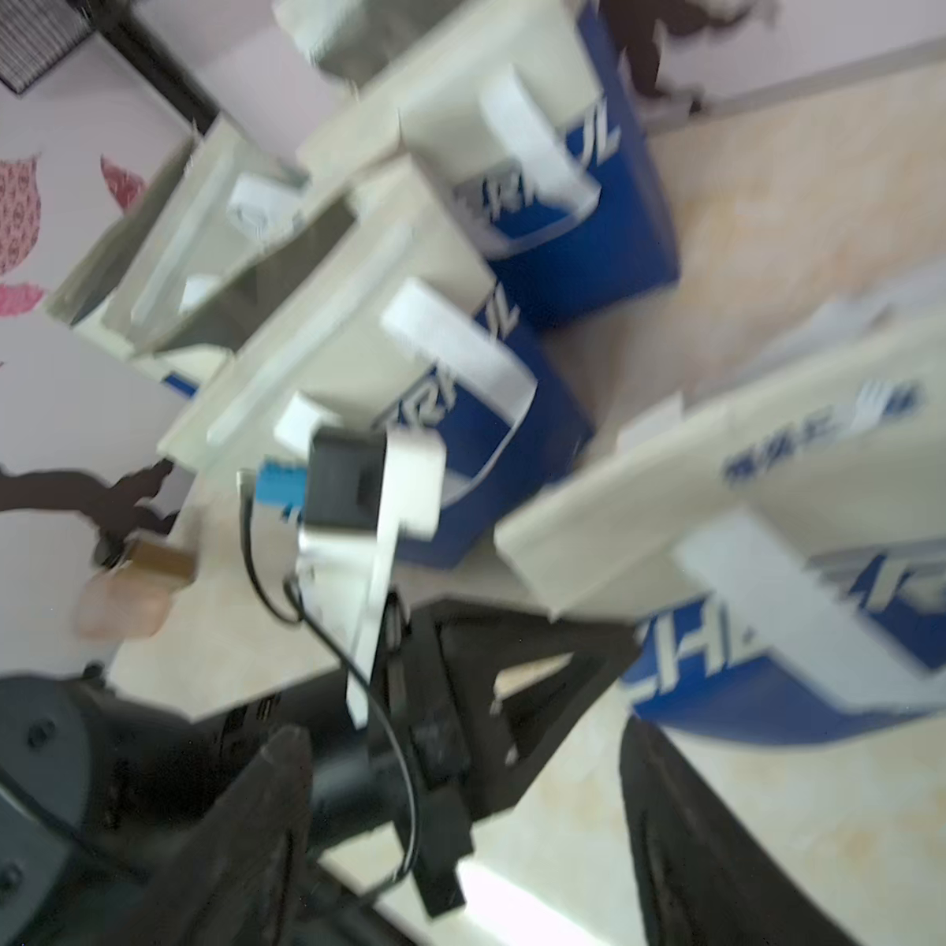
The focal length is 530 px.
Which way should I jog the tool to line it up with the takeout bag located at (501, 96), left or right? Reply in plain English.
Compared with the jaws, the takeout bag located at (501, 96) is off to the right.
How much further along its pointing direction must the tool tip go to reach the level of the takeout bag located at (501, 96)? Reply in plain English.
The forward offset of the takeout bag located at (501, 96) from the gripper's fingertips along the tool axis is 0.307 m.
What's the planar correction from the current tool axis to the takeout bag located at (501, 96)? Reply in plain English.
The in-plane displacement from the gripper axis to the takeout bag located at (501, 96) amounts to 0.019 m to the right and 0.125 m up.
